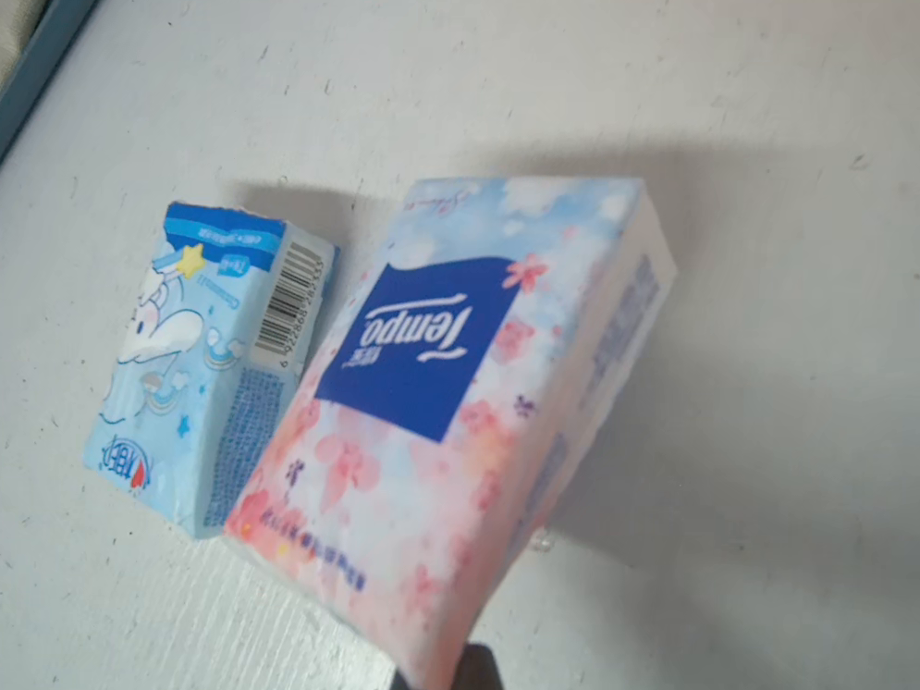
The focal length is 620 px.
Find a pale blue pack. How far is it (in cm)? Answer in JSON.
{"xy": [210, 363], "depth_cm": 14.6}
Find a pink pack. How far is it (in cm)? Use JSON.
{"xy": [443, 399], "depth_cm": 8.6}
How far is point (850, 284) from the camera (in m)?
0.112
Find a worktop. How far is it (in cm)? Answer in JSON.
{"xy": [815, 122], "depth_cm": 11.9}
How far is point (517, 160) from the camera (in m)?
0.148
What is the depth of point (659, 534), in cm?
11.9
